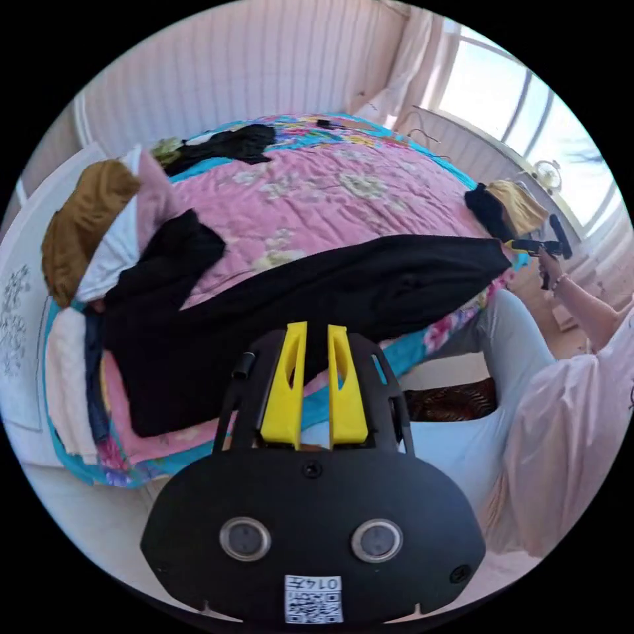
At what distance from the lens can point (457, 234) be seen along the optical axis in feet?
1.10

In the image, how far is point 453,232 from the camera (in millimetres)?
341
